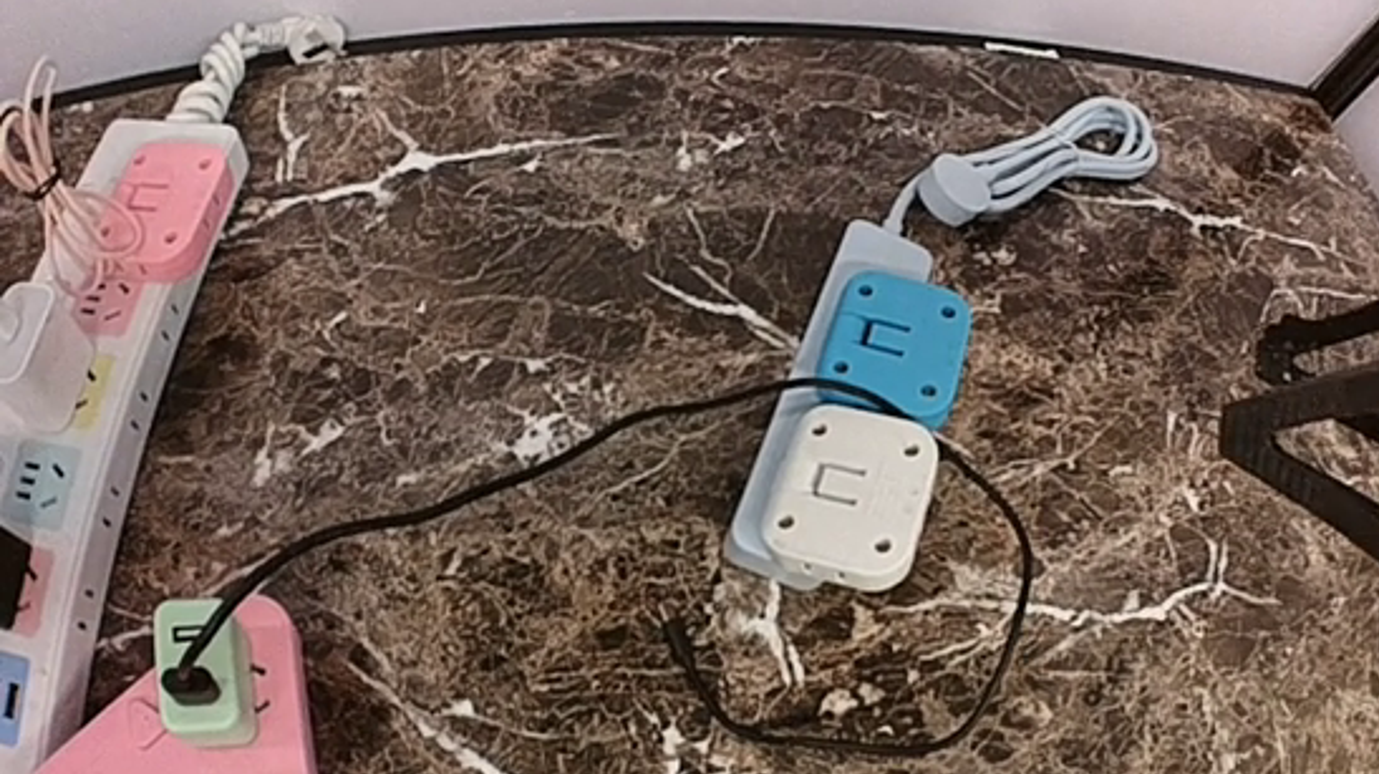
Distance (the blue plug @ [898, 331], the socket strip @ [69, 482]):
13.4 inches.
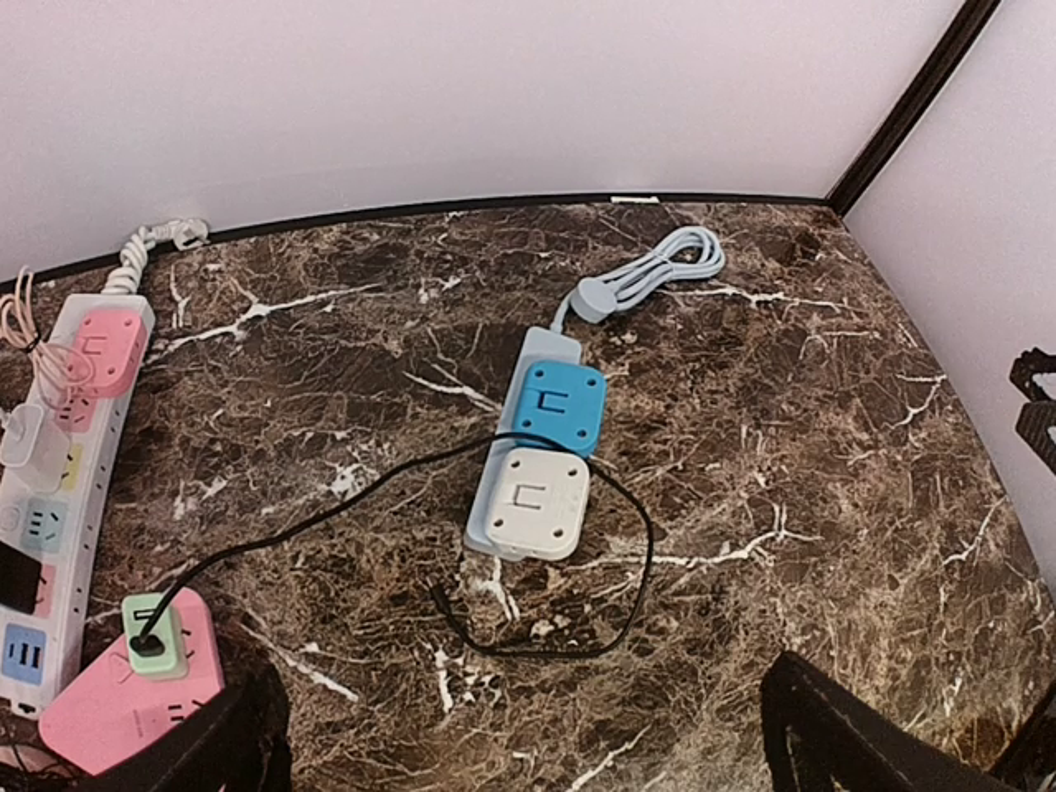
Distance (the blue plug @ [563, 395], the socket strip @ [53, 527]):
13.8 inches.
